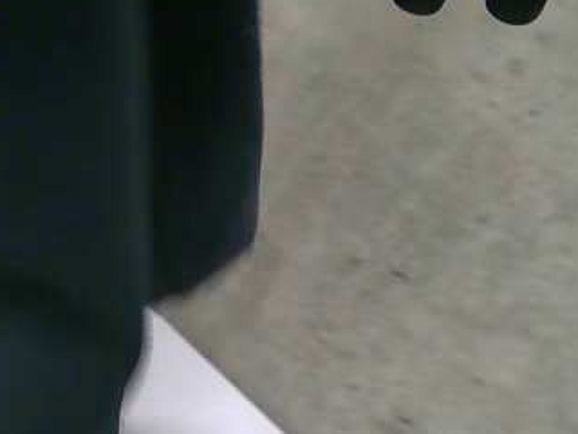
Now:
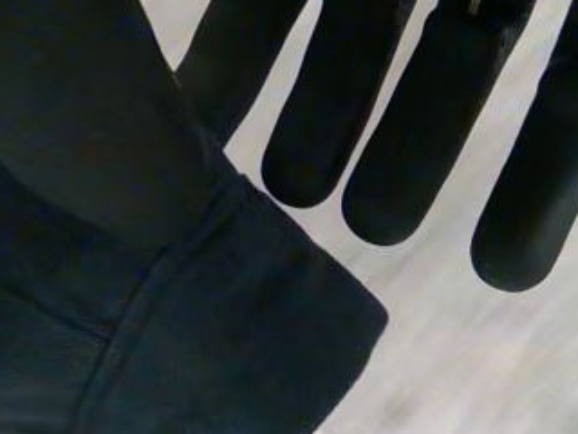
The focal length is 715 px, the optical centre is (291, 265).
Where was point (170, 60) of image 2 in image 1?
hidden
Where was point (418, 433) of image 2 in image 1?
out of view
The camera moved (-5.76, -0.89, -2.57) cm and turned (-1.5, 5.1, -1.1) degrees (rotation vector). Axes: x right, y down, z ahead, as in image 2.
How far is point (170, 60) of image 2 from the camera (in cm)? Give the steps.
Match in image 1: hidden, so can't triangulate
Depth: about 69.1 cm
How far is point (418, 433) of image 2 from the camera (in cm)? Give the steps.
Match in image 1: out of view, so can't triangulate
Depth: about 60.9 cm
